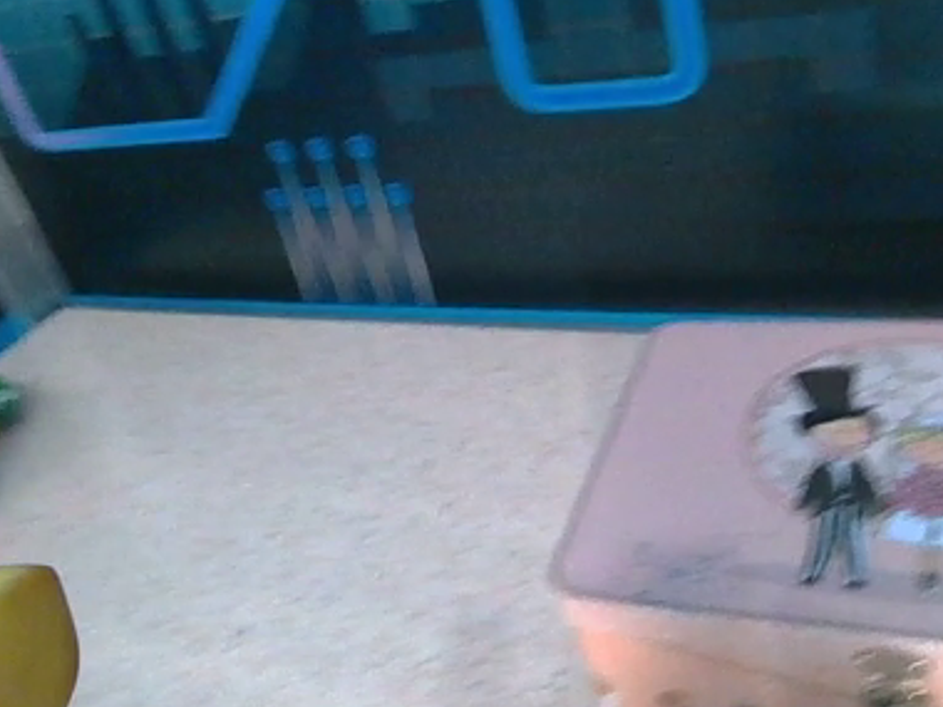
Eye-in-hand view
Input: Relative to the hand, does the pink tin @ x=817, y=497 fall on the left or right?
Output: Right
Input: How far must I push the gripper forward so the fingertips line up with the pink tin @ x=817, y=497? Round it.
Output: 22 cm
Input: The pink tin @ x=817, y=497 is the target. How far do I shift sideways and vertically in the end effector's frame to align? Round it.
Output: 10 cm to the right, 17 cm down
